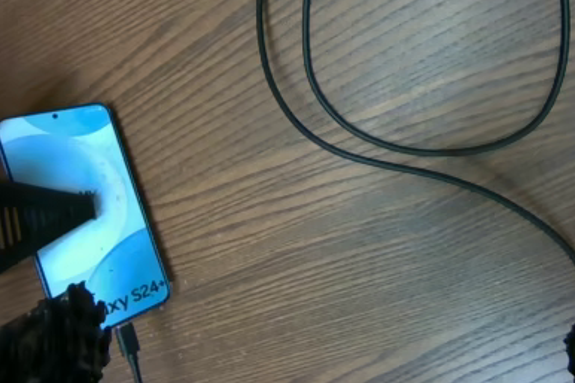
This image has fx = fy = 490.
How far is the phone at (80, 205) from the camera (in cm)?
35.0
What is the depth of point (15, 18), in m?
0.388
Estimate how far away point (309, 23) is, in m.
0.337
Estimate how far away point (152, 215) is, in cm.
37.5
